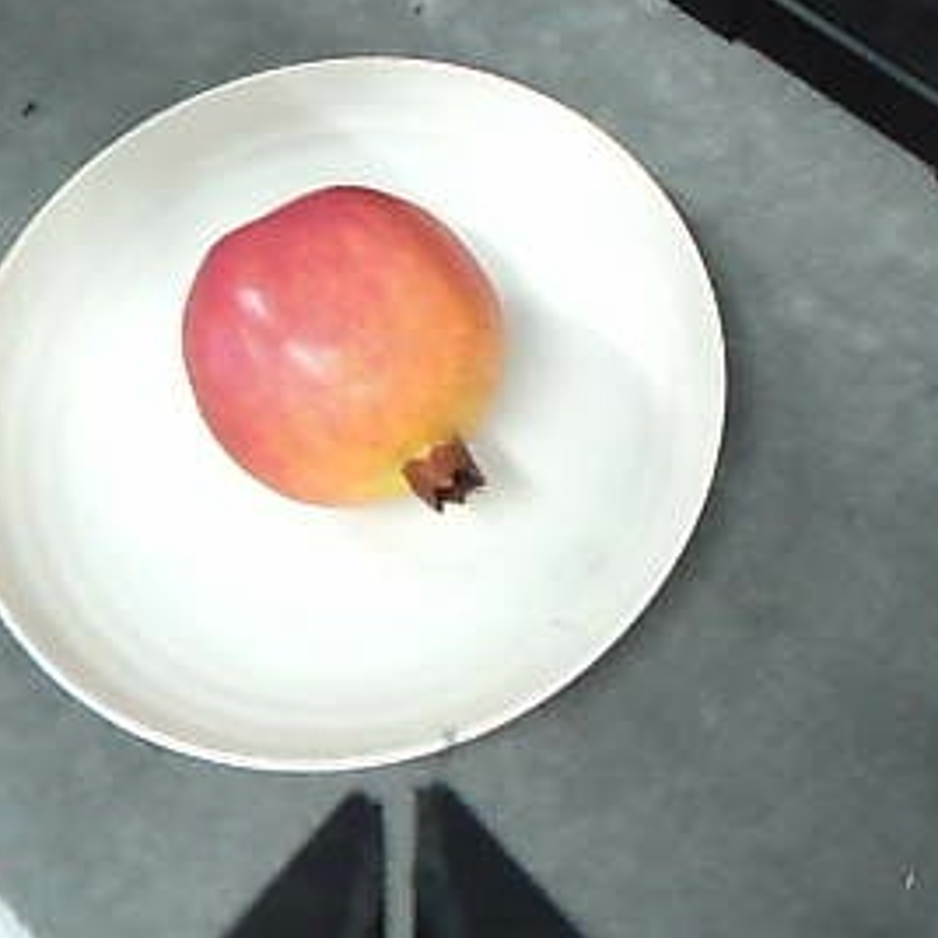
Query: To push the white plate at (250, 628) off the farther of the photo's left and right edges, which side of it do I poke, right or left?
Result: left
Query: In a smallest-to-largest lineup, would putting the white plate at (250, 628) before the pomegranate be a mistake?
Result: yes
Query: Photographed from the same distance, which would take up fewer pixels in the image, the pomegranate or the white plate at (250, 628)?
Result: the pomegranate
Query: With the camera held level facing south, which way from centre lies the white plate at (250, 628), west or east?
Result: east
